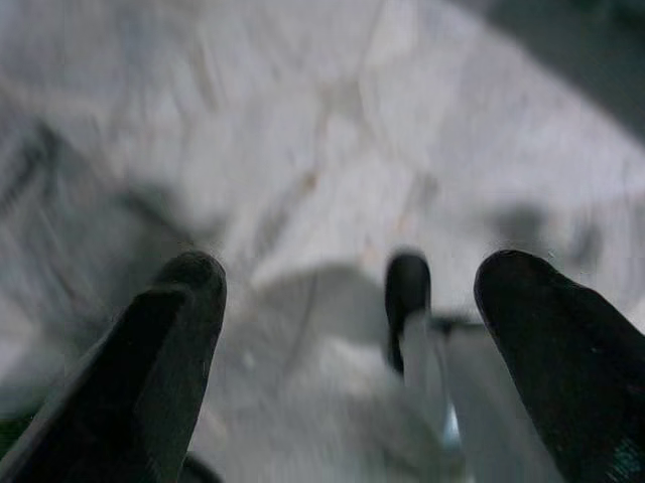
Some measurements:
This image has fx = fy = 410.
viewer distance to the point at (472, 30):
63.3 centimeters.
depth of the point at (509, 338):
8.8 centimeters.
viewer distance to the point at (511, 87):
62.9 centimeters.
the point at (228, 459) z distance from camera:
70.0 centimeters.
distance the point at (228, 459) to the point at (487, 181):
62.6 centimeters.
